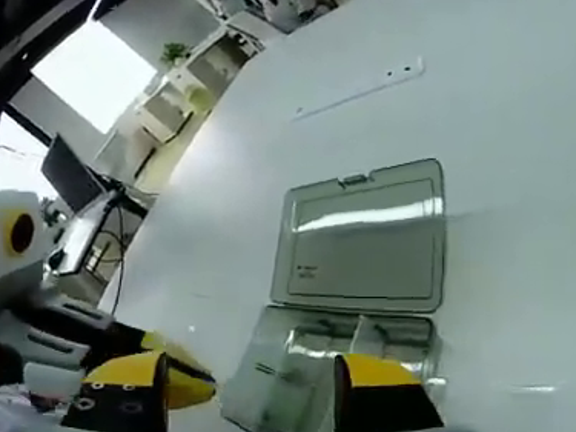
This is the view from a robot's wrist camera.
Compute the depth of pixel (26, 317) in camera coordinates. [mm]
Answer:
131mm
please estimate depth for pixel (114, 105)
[mm]
Answer:
4087mm
How far apart are pixel (168, 308) and pixel (390, 54) in real space, point to point? [mm]
Answer:
596mm
Can you estimate how far pixel (137, 378) is from pixel (114, 105)? [mm]
Answer:
5014mm
What is the distance between the camera and pixel (168, 308)? [mm]
Answer:
492mm
What's the 3D distance pixel (275, 331) to pixel (26, 317)? [mm]
Answer:
220mm
I want to know how far pixel (275, 331) is from the camera. [mm]
Answer:
298mm
So how far away from us is pixel (390, 54) in this picture? [mm]
Answer:
527mm
